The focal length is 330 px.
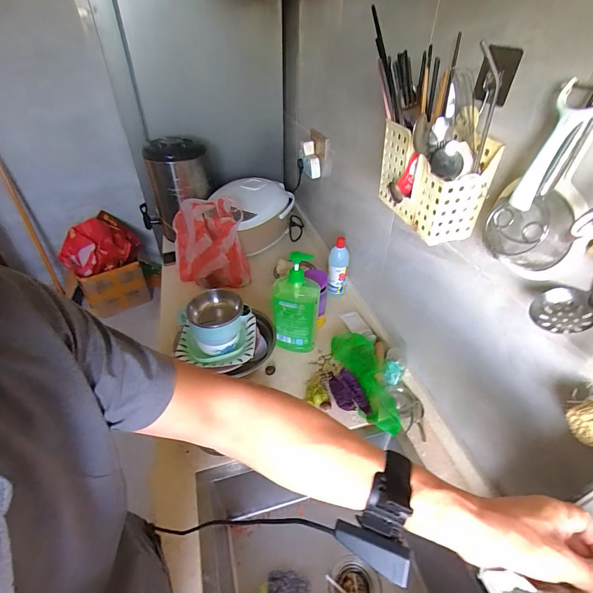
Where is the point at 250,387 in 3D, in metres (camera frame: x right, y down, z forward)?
(-0.046, 0.093, 0.339)

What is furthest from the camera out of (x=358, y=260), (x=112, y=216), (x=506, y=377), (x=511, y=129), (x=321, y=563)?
(x=112, y=216)

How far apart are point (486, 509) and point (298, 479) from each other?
166mm

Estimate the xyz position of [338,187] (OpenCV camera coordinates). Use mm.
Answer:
(133, -348, 1059)

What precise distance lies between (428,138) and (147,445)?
741 millimetres

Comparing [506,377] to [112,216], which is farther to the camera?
[112,216]

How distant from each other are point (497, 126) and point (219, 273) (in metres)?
0.82

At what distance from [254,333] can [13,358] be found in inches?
25.52

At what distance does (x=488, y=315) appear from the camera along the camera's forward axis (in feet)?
1.82

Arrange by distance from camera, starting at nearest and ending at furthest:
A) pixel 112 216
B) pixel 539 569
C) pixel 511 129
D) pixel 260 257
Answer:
pixel 539 569
pixel 511 129
pixel 260 257
pixel 112 216

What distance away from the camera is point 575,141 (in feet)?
1.16

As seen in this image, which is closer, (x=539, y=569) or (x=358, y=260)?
(x=539, y=569)

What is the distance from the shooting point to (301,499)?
0.79 metres

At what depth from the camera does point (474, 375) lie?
643mm

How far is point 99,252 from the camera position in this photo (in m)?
2.07

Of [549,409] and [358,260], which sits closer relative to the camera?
[549,409]

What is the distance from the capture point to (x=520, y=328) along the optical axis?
0.50 metres

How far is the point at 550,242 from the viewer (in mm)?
400

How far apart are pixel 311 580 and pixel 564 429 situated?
1.877ft

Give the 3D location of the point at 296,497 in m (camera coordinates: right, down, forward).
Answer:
(-0.001, 0.482, 0.799)

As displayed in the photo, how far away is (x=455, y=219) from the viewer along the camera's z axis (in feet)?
1.62

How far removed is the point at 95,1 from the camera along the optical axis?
3.438 ft

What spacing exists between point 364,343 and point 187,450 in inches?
18.99
